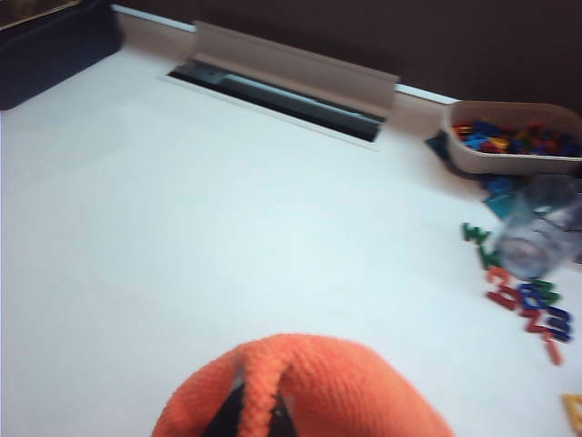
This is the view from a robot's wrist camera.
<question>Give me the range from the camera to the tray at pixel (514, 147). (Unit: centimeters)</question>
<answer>56.5 centimeters.</answer>
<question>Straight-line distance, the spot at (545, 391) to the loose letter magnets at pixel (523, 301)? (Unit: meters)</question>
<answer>0.092 meters.</answer>
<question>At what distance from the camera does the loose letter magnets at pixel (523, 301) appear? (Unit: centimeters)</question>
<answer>44.7 centimeters.</answer>
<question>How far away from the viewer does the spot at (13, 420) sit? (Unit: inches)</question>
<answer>14.4 inches.</answer>
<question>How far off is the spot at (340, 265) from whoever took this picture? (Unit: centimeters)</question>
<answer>47.7 centimeters.</answer>
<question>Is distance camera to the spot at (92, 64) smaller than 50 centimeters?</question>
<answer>No.</answer>
